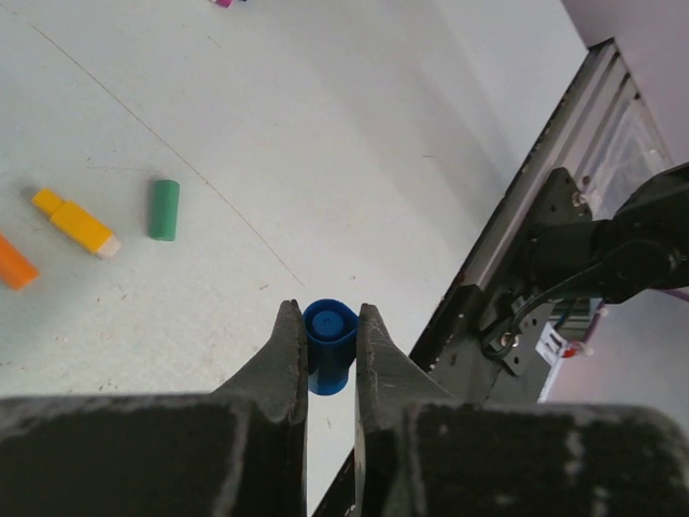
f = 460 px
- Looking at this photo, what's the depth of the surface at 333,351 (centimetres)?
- The camera sees the surface at 333,351 at a depth of 12.2 centimetres.
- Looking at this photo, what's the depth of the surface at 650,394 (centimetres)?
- From the viewpoint of this photo, the surface at 650,394 is 52.2 centimetres away.
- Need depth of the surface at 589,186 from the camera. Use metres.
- In camera coordinates, the surface at 589,186 has a depth of 0.476 metres.
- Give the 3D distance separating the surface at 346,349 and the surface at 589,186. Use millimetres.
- The straight-line distance between the surface at 346,349 and the surface at 589,186 is 445 millimetres.
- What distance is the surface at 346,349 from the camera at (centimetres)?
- From the viewpoint of this photo, the surface at 346,349 is 12.4 centimetres away.
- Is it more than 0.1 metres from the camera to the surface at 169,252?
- yes
